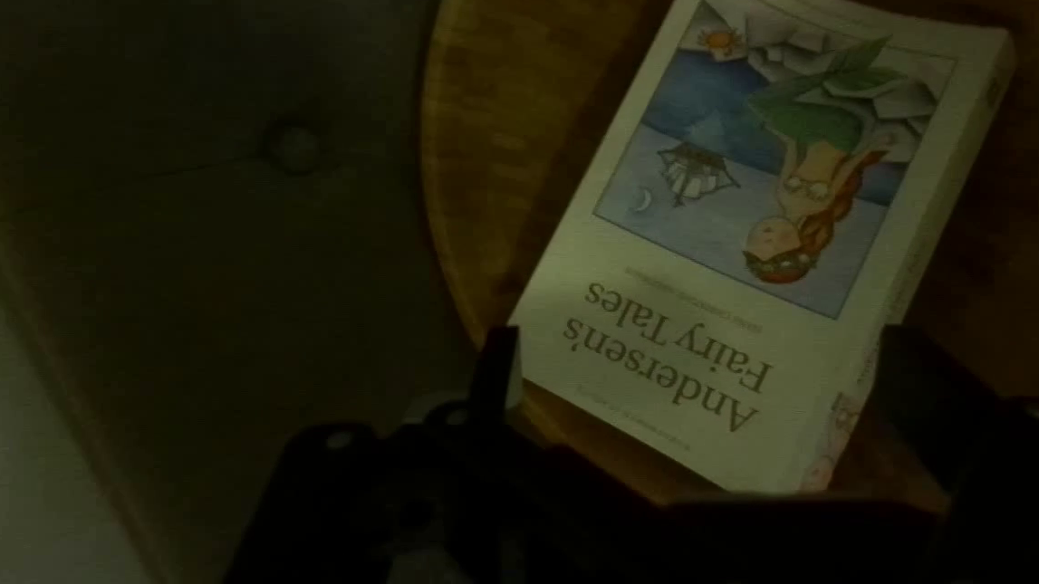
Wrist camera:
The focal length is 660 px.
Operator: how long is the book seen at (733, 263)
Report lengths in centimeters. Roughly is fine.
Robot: Looks like 19 centimeters.
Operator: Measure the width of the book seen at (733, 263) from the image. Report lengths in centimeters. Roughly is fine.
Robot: Maybe 13 centimeters.
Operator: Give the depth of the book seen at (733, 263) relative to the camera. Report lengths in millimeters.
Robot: About 260 millimeters from the camera.
